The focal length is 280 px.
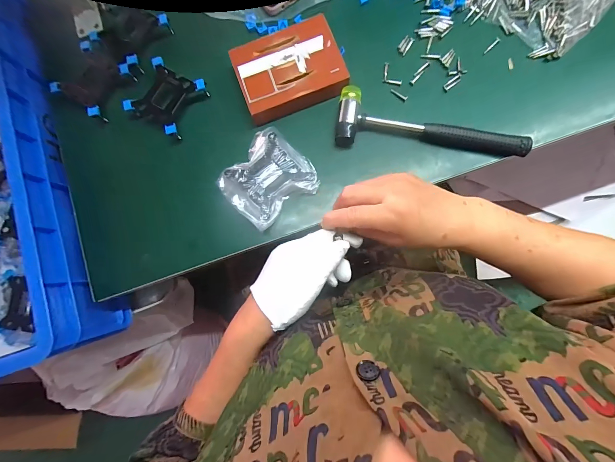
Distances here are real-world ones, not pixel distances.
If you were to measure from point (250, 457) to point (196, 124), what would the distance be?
1.302 ft

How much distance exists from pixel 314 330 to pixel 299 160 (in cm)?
21.8

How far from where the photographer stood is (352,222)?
28.9 cm

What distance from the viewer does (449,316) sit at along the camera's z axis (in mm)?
224

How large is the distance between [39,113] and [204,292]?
519 millimetres

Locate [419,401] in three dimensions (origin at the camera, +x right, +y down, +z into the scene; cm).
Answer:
(7.0, 10.7, 17.8)

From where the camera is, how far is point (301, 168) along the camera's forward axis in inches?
14.82

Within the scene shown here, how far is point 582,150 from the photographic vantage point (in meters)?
0.80

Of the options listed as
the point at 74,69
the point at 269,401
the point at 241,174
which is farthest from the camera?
the point at 74,69

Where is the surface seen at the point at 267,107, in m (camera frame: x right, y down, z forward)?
(-0.052, -0.159, 0.367)

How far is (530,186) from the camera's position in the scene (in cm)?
88.7

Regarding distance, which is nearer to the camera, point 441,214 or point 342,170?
point 441,214

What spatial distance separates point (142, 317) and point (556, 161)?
1.20 metres

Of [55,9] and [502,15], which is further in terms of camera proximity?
[55,9]

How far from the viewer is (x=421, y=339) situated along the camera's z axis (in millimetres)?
202

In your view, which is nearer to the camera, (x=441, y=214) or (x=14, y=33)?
(x=441, y=214)

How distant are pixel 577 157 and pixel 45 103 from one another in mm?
1239

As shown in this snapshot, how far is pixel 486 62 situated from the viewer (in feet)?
1.27

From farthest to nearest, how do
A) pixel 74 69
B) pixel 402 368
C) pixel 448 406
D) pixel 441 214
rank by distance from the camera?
pixel 74 69, pixel 441 214, pixel 402 368, pixel 448 406

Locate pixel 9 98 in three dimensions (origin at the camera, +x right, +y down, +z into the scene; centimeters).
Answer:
(-41.0, -18.2, 38.9)

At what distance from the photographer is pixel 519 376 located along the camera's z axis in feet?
0.56

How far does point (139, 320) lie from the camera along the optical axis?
0.65 metres

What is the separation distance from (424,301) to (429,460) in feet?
0.41
